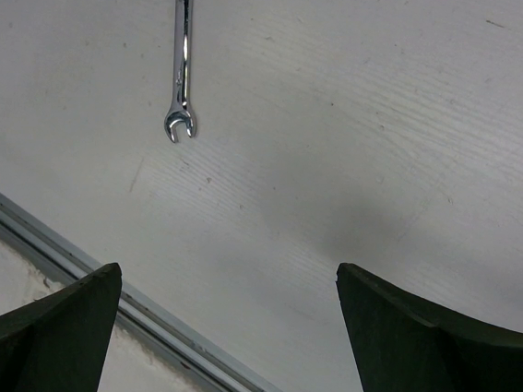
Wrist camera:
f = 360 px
fingertips to the silver wrench @ (179, 113) along approach axis - 15.1 cm
required lateral move for the silver wrench @ (179, 113) - left
